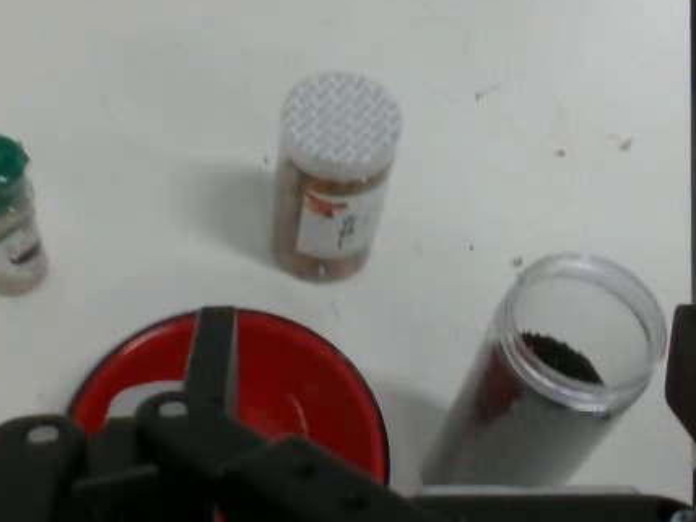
Query: Which of the surface at (417, 47) or the surface at (475, 306) is the shorter distance from the camera?
Result: Measured from the camera, the closer of the surface at (417, 47) and the surface at (475, 306) is the surface at (475, 306).
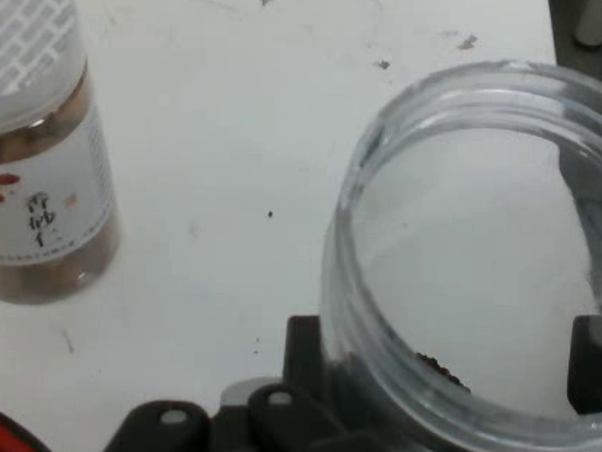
Query: Which of the surface at (219, 353) or the surface at (114, 145) is the shorter distance from the camera?
Result: Measured from the camera, the closer of the surface at (219, 353) and the surface at (114, 145) is the surface at (219, 353).
